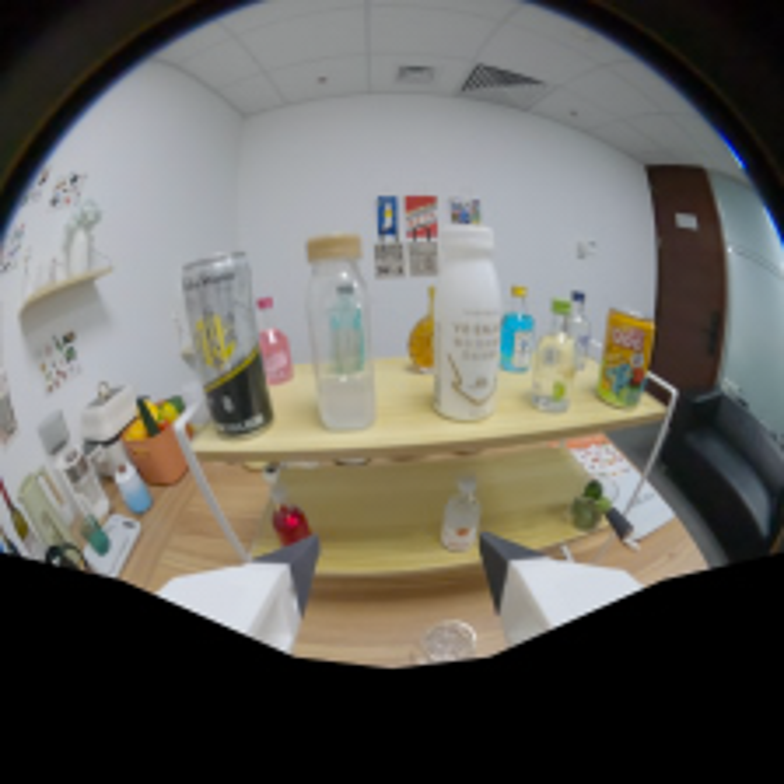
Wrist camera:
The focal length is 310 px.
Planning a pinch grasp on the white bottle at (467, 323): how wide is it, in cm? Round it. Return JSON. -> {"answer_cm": 5}
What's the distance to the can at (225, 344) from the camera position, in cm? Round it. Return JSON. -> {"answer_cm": 19}
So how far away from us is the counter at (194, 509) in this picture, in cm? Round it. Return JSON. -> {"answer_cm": 56}
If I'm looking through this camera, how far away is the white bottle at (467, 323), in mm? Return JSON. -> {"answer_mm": 207}
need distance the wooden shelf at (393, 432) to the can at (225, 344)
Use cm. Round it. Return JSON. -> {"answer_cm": 14}
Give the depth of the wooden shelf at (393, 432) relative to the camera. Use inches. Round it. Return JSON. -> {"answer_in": 9}
